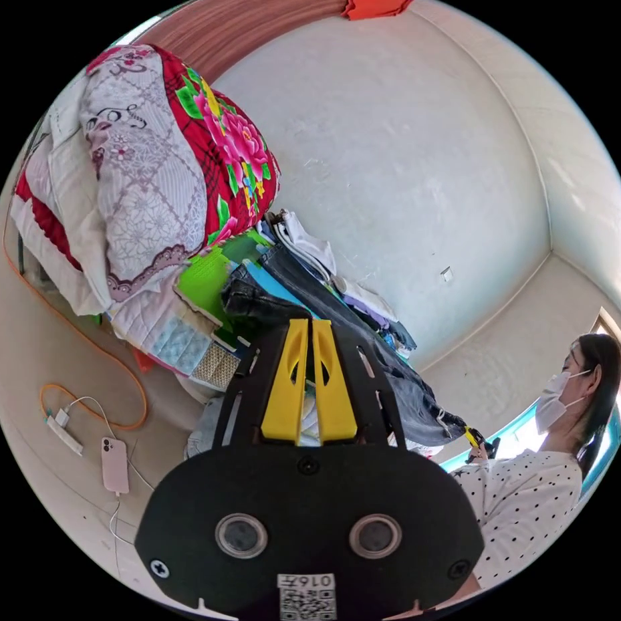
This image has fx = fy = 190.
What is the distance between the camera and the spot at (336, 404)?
71 millimeters from the camera.
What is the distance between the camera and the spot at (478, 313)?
1840 millimeters from the camera.
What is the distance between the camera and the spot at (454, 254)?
1419 millimeters from the camera.
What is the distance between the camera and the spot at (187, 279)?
355 millimeters from the camera.
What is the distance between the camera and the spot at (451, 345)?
2138 millimeters from the camera.
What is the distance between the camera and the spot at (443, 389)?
1928 millimeters from the camera.
